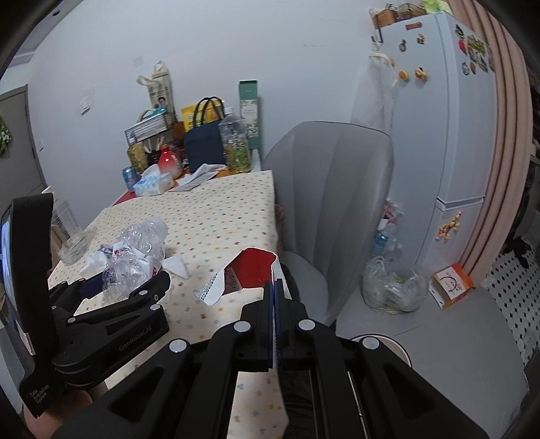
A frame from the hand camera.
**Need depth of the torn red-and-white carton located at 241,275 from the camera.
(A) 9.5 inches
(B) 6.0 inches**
(B)

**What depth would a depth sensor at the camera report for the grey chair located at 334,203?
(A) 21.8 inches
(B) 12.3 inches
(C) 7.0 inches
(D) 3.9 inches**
(A)

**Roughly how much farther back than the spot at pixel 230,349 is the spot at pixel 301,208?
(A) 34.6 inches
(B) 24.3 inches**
(B)

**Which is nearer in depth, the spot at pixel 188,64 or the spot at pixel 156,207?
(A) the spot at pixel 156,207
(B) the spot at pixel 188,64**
(A)

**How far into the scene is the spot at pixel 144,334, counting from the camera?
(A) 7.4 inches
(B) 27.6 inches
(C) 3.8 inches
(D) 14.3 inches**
(C)

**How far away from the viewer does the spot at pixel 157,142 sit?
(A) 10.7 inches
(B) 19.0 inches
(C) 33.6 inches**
(C)

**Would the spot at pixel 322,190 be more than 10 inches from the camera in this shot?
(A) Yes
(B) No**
(A)

